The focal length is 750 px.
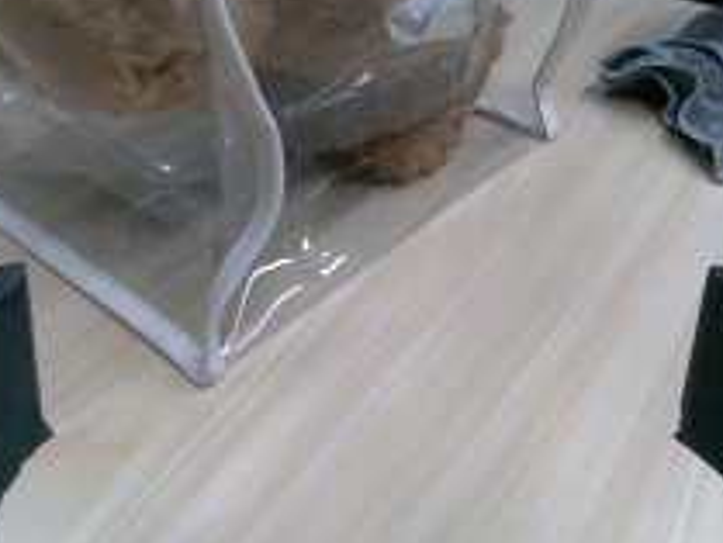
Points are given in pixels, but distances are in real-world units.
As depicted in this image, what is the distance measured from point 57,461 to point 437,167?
0.227 m

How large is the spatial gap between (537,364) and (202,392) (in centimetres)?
12.5

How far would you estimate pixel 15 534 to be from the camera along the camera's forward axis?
22.0cm

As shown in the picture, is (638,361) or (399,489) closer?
(399,489)

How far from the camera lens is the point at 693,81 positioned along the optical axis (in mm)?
423

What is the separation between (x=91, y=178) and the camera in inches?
14.19

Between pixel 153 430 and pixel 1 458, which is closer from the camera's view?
pixel 1 458

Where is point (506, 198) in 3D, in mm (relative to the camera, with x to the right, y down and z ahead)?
(69, -35, 370)

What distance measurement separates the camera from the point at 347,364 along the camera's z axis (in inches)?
11.12

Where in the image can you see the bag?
(216, 233)

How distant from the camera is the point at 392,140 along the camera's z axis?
351mm

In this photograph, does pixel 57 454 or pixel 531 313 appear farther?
pixel 531 313

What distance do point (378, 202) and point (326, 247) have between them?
4.2 centimetres

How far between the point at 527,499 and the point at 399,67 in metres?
0.174

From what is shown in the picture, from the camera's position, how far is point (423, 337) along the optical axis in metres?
0.296

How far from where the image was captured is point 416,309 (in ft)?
1.009

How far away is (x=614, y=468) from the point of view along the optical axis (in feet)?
0.845

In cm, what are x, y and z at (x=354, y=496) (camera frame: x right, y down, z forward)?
(-0.3, 7.1, 24.1)
